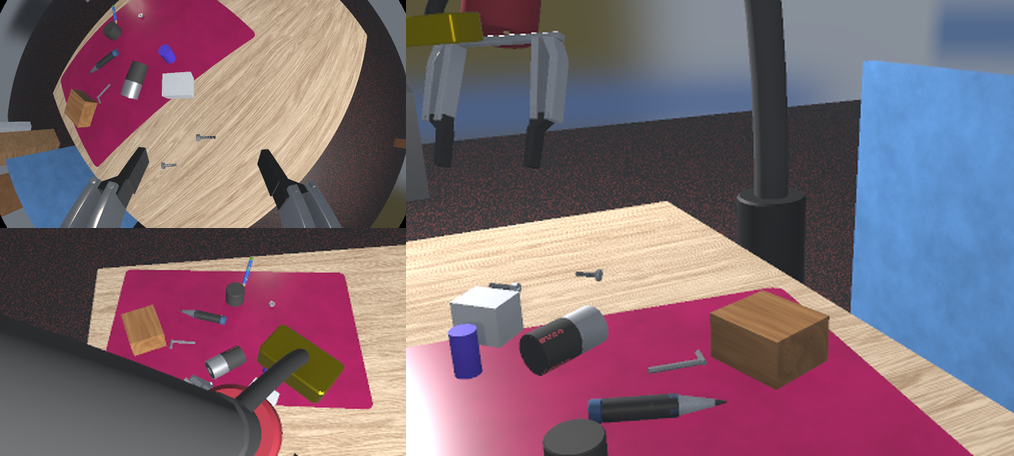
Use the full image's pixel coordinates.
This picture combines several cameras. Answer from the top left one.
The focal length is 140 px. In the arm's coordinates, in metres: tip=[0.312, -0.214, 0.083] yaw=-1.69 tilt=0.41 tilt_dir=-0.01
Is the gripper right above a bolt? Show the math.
Bolt: pixel (204, 137)
Spot straight below the gripper: (207, 136)
Gap right in the picture ≈ -0.005 m
Gap up in the picture ≈ -0.002 m
Picture right, in the arm's axes = (cos(yaw), sin(yaw)) = (cos(-1.69), sin(-1.69)) = (-0.119, -0.993)
Picture up, in the arm's axes = (-sin(yaw), cos(yaw)) = (0.993, -0.119)
Move = gap right × picture right + gap up × picture up = -0.005 × (-0.119, -0.993) + (-0.002) × (0.993, -0.119) = (-0.001, 0.005) m
New position = tip + move = (0.312, -0.214) + (-0.001, 0.005) = (0.311, -0.209) m
Distance to move = √((-0.001)² + 0.005²) = 0.005 m
Lined up (within 0.02 m)? 0.005 < 0.02, so yes
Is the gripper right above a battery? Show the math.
Battery: pixel (134, 80)
Spot straight below the gripper: (207, 136)
Gap right in the picture ≈ -0.117 m
Gap up in the picture ≈ 0.089 m
Picture right, in the arm's axes = (cos(yaw), sin(yaw)) = (cos(-1.69), sin(-1.69)) = (-0.119, -0.993)
Picture up, in the arm's axes = (-sin(yaw), cos(yaw)) = (0.993, -0.119)
Move = gap right × picture right + gap up × picture up = -0.117 × (-0.119, -0.993) + 0.089 × (0.993, -0.119) = (0.102, 0.106) m
New position = tip + move = (0.312, -0.214) + (0.102, 0.106) = (0.414, -0.108) m
Distance to move = √(0.102² + 0.106²) = 0.147 m
Lined up (within 0.02 m)? 0.147 ≥ 0.02, so no
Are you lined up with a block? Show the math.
Block: pixel (178, 85)
Spot straight below the gripper: (207, 136)
Gap right in the picture ≈ -0.042 m
Gap up in the picture ≈ 0.076 m
Picture right, in the arm's axes = (cos(yaw), sin(yaw)) = (cos(-1.69), sin(-1.69)) = (-0.119, -0.993)
Picture up, in the arm's axes = (-sin(yaw), cos(yaw)) = (0.993, -0.119)
Move = gap right × picture right + gap up × picture up = -0.042 × (-0.119, -0.993) + 0.076 × (0.993, -0.119) = (0.080, 0.033) m
New position = tip + move = (0.312, -0.214) + (0.080, 0.033) = (0.392, -0.181) m
Distance to move = √(0.080² + 0.033²) = 0.087 m
Lined up (within 0.02 m)? 0.087 ≥ 0.02, so no
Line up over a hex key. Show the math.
Hex key: pixel (104, 90)
Spot straight below the gripper: (207, 136)
Gap right in the picture ≈ -0.210 m
Gap up in the picture ≈ 0.082 m
Picture right, in the arm's axes = (cos(yaw), sin(yaw)) = (cos(-1.69), sin(-1.69)) = (-0.119, -0.993)
Picture up, in the arm's axes = (-sin(yaw), cos(yaw)) = (0.993, -0.119)
Move = gap right × picture right + gap up × picture up = -0.210 × (-0.119, -0.993) + 0.082 × (0.993, -0.119) = (0.106, 0.199) m
New position = tip + move = (0.312, -0.214) + (0.106, 0.199) = (0.418, -0.015) m
Distance to move = √(0.106² + 0.199²) = 0.225 m
Lined up before the move (within 0.02 m)? 0.225 ≥ 0.02, so no
